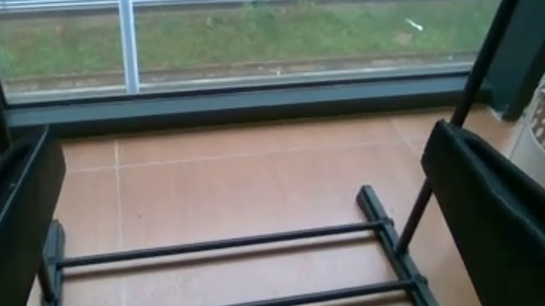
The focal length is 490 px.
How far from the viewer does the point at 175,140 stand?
1.02 metres

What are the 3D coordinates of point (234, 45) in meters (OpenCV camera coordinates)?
(-0.096, -0.254, 1.163)

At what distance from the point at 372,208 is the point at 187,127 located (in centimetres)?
42.3

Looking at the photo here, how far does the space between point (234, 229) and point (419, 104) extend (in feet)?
1.98

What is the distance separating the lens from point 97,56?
42.51 inches

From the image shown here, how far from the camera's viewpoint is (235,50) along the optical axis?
116.5cm

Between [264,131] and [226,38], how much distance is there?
25.0 cm

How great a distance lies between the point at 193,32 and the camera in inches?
44.30

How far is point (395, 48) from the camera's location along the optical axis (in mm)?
1283

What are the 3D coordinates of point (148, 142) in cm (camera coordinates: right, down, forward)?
(-26.6, -2.3, 101.7)

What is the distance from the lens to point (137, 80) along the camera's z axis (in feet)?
3.66

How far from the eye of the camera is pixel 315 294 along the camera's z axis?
654 mm

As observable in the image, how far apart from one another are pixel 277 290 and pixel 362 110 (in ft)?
1.99

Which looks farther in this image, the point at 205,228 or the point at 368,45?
the point at 368,45

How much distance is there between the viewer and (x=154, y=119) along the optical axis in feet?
3.33

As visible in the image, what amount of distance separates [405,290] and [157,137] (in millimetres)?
584

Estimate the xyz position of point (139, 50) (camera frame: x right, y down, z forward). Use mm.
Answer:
(-311, -238, 1106)

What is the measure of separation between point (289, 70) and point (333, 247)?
0.58m

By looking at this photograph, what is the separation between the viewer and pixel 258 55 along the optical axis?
1.19 metres
